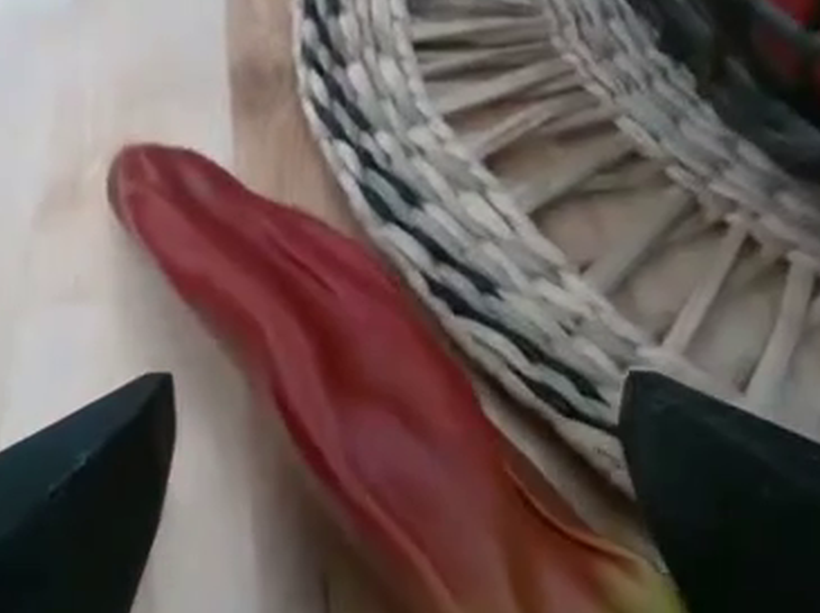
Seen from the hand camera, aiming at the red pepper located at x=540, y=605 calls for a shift down.
